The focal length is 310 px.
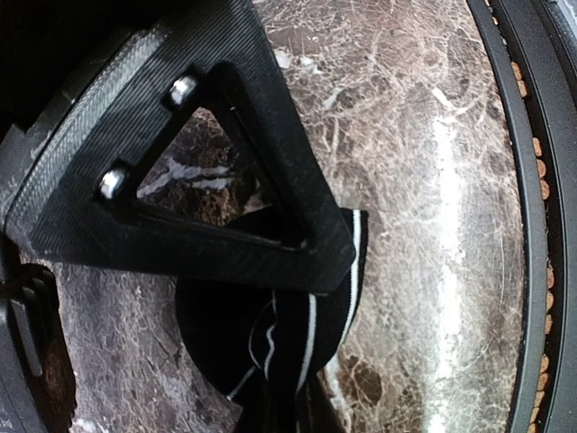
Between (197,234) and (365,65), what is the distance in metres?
0.095

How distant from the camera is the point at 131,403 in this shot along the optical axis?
114mm

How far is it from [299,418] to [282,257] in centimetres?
4.3

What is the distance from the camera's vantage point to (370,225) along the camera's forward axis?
4.00 inches

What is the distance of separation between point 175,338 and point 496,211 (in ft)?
0.427

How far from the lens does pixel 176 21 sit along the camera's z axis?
0.045 meters

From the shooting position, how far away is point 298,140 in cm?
6.8

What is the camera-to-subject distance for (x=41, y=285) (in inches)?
2.48

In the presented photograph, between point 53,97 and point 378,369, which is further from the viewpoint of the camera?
point 378,369

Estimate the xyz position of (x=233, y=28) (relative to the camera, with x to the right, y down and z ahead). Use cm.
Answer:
(-0.9, -3.6, 5.1)

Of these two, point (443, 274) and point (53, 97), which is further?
point (443, 274)

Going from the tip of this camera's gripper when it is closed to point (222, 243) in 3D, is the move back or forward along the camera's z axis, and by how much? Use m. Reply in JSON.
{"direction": "back", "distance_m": 0.025}

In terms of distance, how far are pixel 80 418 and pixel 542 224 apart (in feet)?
0.768

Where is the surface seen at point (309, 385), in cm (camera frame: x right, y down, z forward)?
(0.8, 4.6, 7.6)

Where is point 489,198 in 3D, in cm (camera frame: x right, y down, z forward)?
(7.3, -0.7, 9.2)

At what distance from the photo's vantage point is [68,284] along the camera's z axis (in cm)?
13.3

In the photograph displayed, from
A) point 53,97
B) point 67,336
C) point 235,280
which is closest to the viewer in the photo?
point 53,97

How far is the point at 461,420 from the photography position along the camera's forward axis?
8.1cm

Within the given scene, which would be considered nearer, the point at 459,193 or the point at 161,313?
the point at 459,193

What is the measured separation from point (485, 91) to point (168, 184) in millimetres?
136

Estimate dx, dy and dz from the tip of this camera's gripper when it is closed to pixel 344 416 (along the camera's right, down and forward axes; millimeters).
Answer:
(20, 18, 2)

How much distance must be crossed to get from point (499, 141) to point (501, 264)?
0.045 metres

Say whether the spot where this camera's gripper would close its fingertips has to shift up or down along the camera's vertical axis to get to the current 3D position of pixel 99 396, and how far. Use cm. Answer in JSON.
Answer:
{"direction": "down", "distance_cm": 3.7}

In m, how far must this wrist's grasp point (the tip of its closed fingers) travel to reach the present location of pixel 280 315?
0.022

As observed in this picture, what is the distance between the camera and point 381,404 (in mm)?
90

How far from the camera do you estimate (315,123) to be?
0.112 metres

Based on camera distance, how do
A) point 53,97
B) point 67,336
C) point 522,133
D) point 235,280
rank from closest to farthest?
point 53,97
point 235,280
point 522,133
point 67,336
